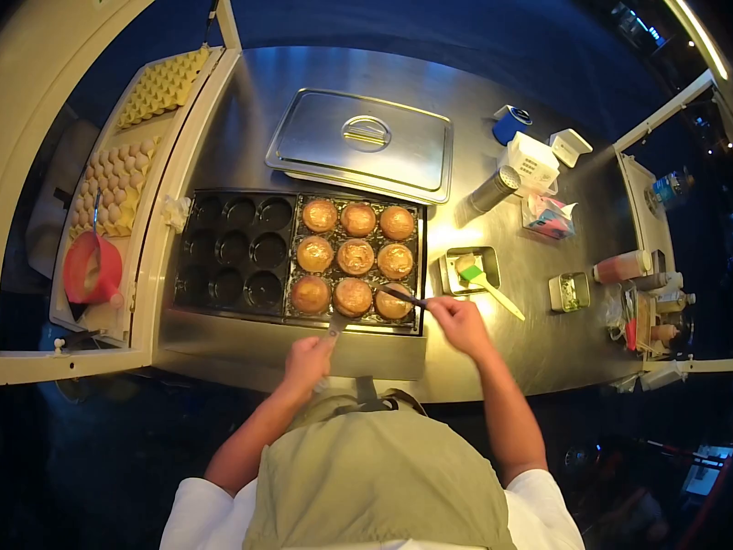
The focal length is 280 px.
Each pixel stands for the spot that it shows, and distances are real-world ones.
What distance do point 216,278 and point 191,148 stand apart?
1.293 ft

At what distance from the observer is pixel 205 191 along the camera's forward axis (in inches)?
23.59

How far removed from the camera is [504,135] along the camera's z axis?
695mm

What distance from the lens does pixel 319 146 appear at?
60.9 cm

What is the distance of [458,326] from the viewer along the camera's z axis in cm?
42.8

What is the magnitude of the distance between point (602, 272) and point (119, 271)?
52.18 inches

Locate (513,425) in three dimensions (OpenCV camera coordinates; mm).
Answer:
(231, 230, 348)

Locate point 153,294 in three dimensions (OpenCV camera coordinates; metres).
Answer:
(-0.511, 0.044, 0.538)

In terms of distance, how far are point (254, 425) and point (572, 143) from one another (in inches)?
46.00

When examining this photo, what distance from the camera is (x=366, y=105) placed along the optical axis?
2.093 feet

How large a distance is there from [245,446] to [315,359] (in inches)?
7.37

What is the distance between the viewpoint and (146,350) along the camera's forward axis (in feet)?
1.642

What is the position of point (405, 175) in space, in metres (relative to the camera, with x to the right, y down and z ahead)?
(0.091, -0.231, 0.621)

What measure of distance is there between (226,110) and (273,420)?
91.5 centimetres

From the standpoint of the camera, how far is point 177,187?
0.589 metres

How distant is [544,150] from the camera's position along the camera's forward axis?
61.7cm

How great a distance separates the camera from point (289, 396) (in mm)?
395
